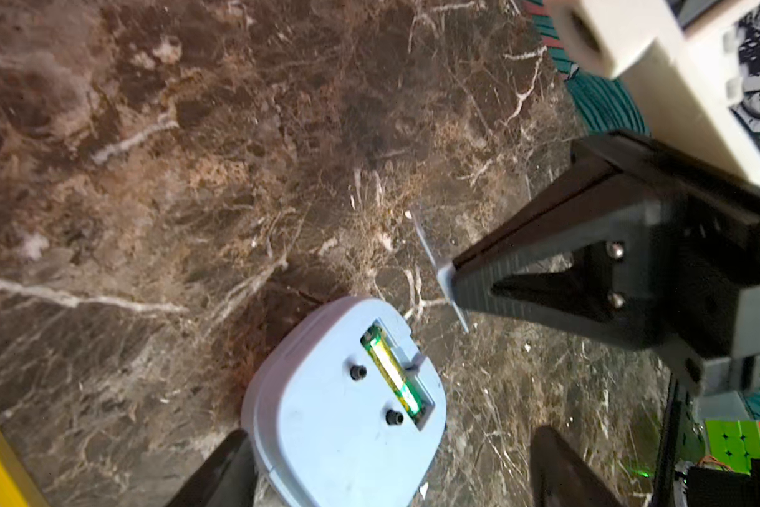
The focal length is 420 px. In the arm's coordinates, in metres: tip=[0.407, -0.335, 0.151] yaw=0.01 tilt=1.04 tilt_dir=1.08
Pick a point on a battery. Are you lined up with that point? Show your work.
Battery: pixel (394, 374)
Going straight down, the gripper lands at: (205, 422)
Gap right in the picture ≈ 0.077 m
Gap up in the picture ≈ 0.019 m
Picture right, in the arm's axes = (cos(yaw), sin(yaw)) = (cos(0.01), sin(0.01)) = (1.000, 0.010)
Picture up, in the arm's axes = (-sin(yaw), cos(yaw)) = (-0.010, 1.000)
Move = gap right × picture right + gap up × picture up = 0.077 × (1.000, 0.010) + 0.019 × (-0.010, 1.000) = (0.077, 0.020) m
New position = tip + move = (0.407, -0.335) + (0.077, 0.020) = (0.484, -0.315) m
Distance to move = √(0.077² + 0.020²) = 0.080 m
Lined up (within 0.02 m)? 0.080 ≥ 0.02, so no
